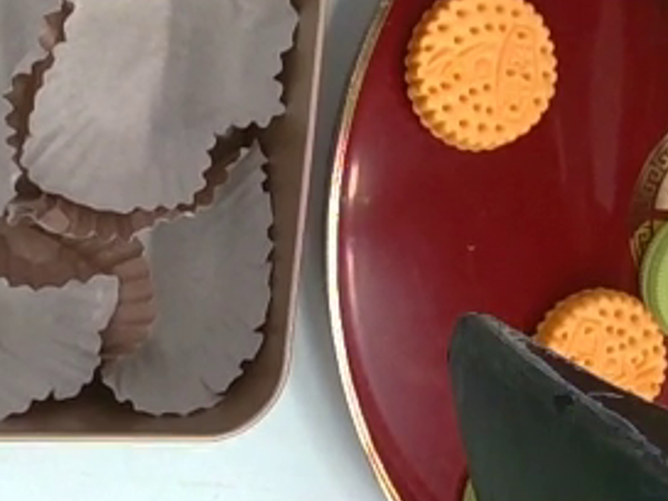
Camera-to-surface at (337, 52) range in cm? Round it. 29 cm
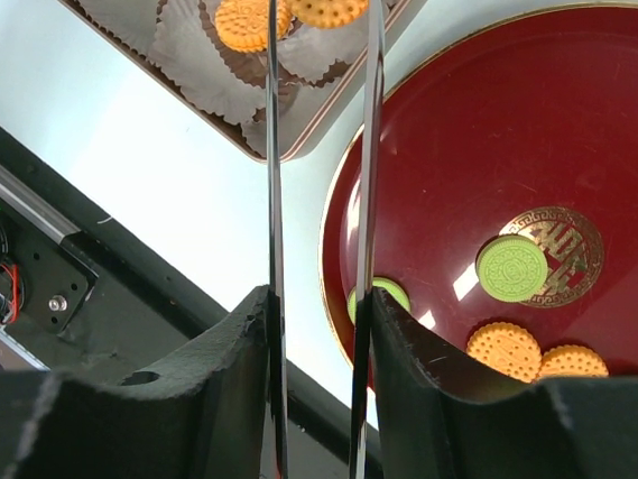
Camera-to-surface at (11, 156) range in cm? Round it. 37 cm
